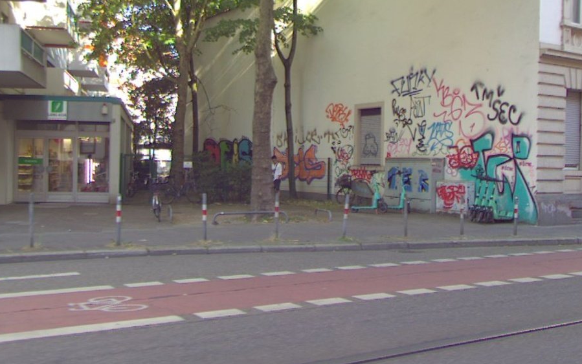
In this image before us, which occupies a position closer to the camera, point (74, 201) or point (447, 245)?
point (447, 245)

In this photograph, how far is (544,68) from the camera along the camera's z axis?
1741 centimetres

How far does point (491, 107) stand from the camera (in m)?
18.2

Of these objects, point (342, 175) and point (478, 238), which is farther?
point (342, 175)

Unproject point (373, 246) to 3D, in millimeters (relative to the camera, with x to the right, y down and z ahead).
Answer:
(1613, 1228, 12944)

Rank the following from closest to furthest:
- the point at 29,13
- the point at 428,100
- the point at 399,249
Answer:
the point at 399,249 < the point at 428,100 < the point at 29,13

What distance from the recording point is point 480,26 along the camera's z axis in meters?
18.4

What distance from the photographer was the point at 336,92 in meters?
23.6

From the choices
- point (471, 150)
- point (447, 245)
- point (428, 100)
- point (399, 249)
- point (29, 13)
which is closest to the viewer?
point (399, 249)

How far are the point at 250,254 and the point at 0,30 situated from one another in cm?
995

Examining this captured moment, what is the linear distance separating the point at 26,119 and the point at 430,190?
13619 millimetres

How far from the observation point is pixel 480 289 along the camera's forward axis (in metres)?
8.04

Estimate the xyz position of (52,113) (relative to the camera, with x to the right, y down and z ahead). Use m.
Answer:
(-7.82, -2.14, 20.19)

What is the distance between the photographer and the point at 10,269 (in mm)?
8908

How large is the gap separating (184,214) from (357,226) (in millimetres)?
4859

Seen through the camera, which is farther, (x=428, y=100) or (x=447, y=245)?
(x=428, y=100)

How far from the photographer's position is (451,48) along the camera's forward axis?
19.3 metres

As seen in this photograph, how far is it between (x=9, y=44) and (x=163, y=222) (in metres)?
6.44

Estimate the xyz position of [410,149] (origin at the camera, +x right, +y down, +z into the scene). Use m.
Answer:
(3.75, -1.00, 20.65)

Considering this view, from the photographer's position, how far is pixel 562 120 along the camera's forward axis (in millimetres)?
18401

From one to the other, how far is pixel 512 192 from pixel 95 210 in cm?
1071

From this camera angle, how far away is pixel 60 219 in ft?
48.8

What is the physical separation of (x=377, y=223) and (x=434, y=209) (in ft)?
13.5
